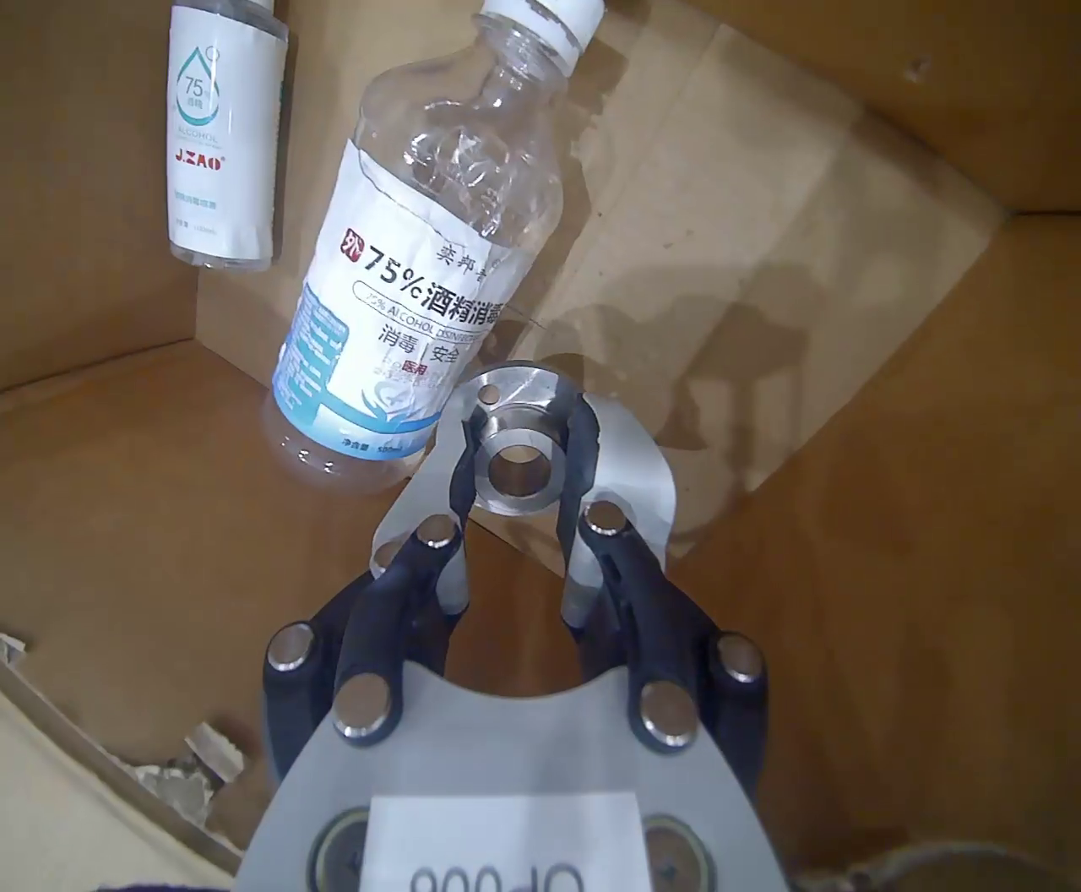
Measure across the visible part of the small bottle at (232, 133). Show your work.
Real size ~ 3.7 cm
Edge pixels: (167, 131), (277, 135)
Apparent size = sqrt((277 - 167)**2 + (135 - 131)**2) = 110 px
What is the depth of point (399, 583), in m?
0.075
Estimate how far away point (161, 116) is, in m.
0.152
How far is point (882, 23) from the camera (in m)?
0.071
